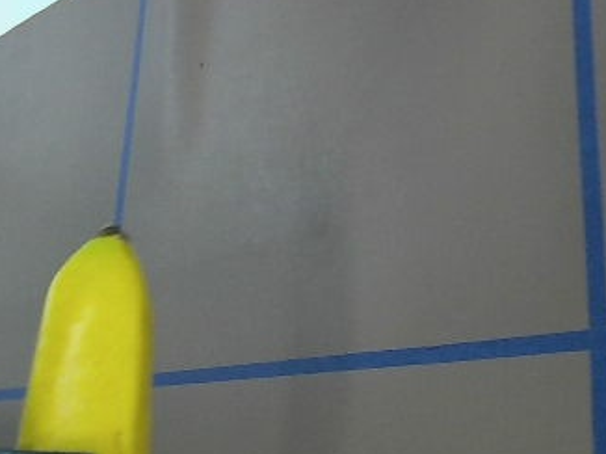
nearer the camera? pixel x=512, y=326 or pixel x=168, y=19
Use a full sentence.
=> Looking at pixel x=512, y=326 and pixel x=168, y=19, what sits nearer the lens is pixel x=512, y=326.
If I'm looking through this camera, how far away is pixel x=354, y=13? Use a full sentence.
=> The distance between the lens and pixel x=354, y=13 is 569 mm.
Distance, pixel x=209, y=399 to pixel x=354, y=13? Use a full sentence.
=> The 3D distance between pixel x=209, y=399 and pixel x=354, y=13 comes to 270 mm.
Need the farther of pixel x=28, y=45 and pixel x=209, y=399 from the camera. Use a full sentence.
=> Of pixel x=28, y=45 and pixel x=209, y=399, the more distant from the viewpoint is pixel x=28, y=45.
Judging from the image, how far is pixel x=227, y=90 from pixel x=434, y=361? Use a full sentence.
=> The direct distance between pixel x=227, y=90 and pixel x=434, y=361 works out to 275 mm.
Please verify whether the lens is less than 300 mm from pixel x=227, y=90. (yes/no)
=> no
